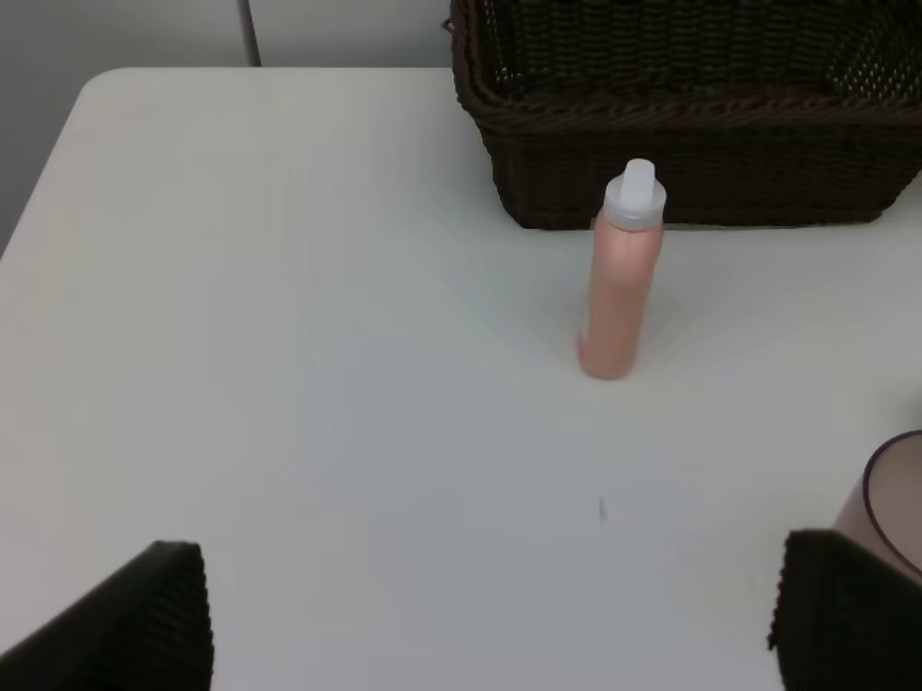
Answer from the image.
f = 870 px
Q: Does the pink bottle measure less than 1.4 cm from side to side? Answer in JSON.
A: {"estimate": false}
